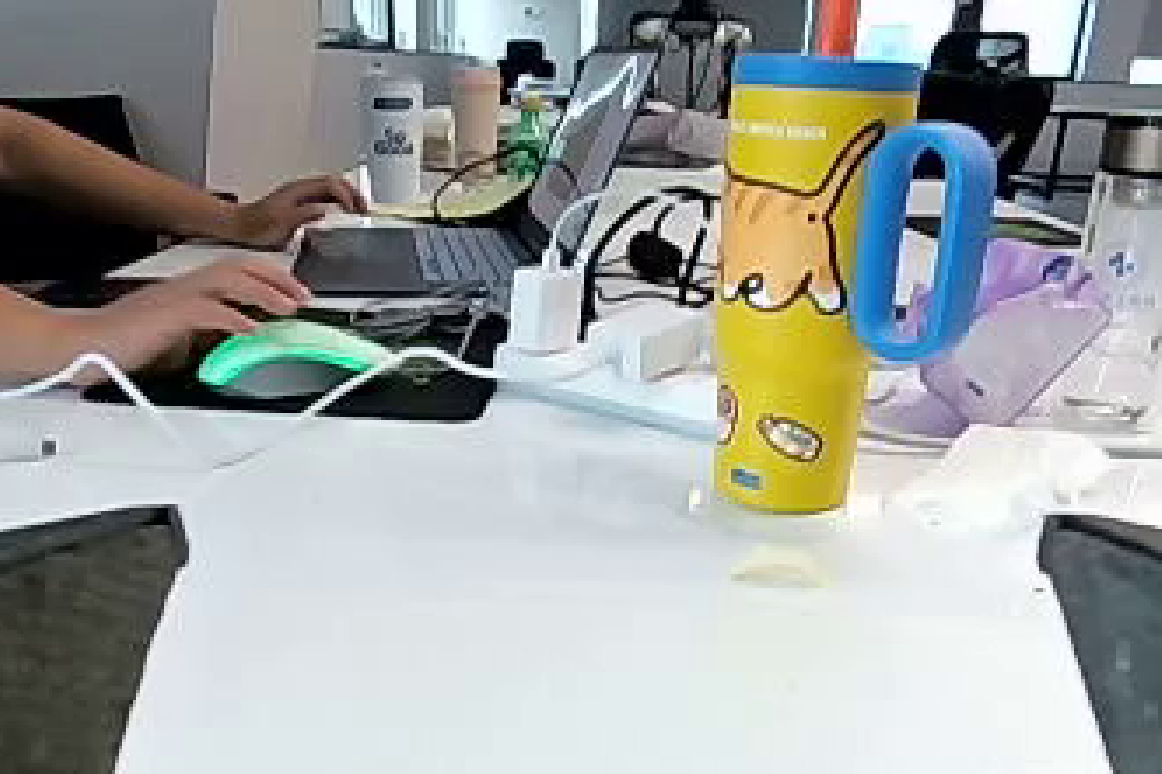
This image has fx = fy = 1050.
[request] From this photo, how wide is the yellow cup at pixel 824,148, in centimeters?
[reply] I'd say 11.2 centimeters.
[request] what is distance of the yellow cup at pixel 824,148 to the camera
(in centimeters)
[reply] The depth is 44.4 centimeters.
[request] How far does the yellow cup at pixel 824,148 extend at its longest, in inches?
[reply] It's about 7.9 inches long.
